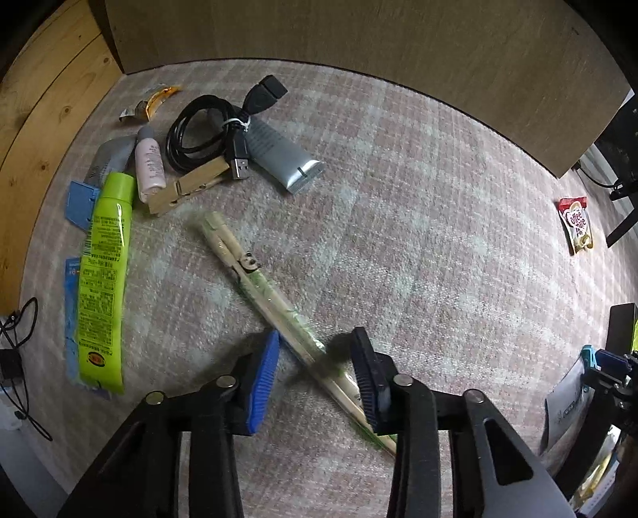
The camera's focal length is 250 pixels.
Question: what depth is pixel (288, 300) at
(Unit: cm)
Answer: 11.5 centimetres

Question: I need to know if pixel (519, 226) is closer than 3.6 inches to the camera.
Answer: Nope

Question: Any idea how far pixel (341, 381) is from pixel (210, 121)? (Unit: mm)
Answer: 170 millimetres

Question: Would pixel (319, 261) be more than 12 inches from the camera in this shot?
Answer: Nope

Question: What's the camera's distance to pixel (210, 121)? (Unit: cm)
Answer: 12.8 centimetres

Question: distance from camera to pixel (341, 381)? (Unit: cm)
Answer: 10.7 centimetres

